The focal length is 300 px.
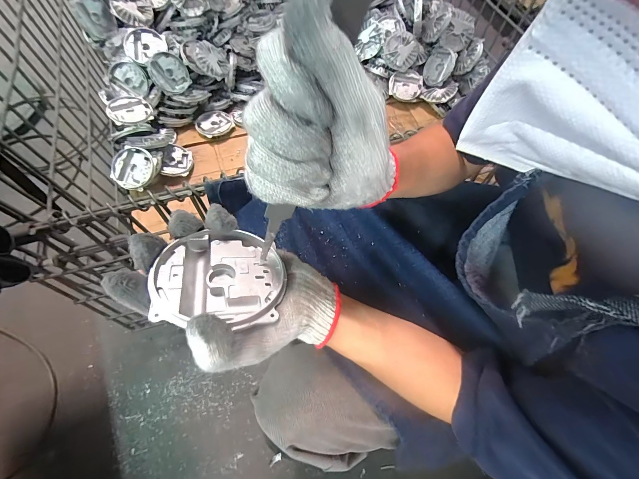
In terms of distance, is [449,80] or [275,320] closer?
[275,320]

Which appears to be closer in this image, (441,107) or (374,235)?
(374,235)

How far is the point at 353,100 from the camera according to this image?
171 millimetres

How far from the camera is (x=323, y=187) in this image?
0.213m

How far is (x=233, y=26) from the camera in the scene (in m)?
1.021

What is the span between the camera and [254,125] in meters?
0.171

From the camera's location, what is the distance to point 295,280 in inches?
10.75

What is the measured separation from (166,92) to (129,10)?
0.301m

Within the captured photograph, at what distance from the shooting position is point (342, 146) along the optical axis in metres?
0.192

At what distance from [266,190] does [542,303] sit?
194 mm

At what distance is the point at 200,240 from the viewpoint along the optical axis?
28.4 cm

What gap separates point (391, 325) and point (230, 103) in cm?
90.8

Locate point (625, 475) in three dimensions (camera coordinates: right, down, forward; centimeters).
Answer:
(18.3, 14.1, 17.9)

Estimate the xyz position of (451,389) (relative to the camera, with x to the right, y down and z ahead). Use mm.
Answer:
(135, 154, 306)

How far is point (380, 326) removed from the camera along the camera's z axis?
0.302 metres

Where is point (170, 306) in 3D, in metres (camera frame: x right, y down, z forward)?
(-0.112, 0.050, 0.224)

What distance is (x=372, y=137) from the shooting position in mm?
188

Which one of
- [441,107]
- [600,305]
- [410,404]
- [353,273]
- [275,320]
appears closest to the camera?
[600,305]

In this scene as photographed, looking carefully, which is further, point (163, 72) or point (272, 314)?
point (163, 72)

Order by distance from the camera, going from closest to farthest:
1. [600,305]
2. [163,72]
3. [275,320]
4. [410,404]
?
[600,305] → [275,320] → [410,404] → [163,72]

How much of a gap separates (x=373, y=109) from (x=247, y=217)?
309 millimetres

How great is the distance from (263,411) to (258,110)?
29.3 cm

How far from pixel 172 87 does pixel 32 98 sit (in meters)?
0.361
